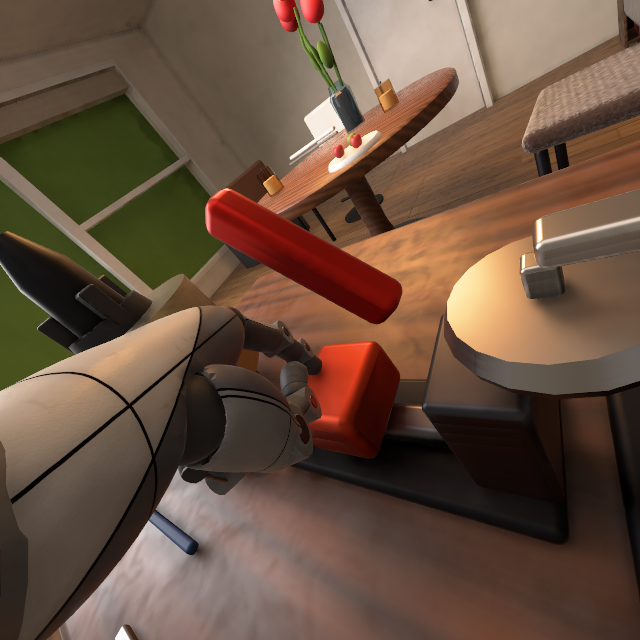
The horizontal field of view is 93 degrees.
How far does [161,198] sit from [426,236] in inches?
185.27

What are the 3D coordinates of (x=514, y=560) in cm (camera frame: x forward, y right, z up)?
(15.0, 9.6, -11.9)

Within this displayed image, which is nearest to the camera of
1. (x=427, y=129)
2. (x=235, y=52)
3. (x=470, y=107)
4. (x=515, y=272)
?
(x=515, y=272)

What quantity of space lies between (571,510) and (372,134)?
141.0cm

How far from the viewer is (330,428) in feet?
0.592

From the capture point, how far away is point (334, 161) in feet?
4.371

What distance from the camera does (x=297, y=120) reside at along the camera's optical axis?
158.44 inches

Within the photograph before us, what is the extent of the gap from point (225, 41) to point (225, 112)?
806mm

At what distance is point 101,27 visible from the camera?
346.1 centimetres

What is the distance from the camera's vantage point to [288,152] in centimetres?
440.8

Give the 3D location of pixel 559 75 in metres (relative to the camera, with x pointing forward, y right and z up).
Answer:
(2.629, 2.081, 2.124)

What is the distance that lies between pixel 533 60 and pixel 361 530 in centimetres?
411.9

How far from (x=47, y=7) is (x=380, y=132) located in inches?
147.45

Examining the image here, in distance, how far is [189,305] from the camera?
298 millimetres

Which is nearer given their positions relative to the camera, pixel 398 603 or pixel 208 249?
pixel 398 603

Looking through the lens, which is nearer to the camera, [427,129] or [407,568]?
[407,568]

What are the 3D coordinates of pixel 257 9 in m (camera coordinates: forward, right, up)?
(3.319, -0.686, 3.406)

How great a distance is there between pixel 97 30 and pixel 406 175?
12.800 ft

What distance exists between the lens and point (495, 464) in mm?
138

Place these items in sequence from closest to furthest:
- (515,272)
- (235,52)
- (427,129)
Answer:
(515,272) < (427,129) < (235,52)

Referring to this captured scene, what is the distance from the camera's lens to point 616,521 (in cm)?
14.0

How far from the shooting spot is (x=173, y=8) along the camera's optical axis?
3.629 metres

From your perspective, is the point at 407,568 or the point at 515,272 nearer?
the point at 515,272
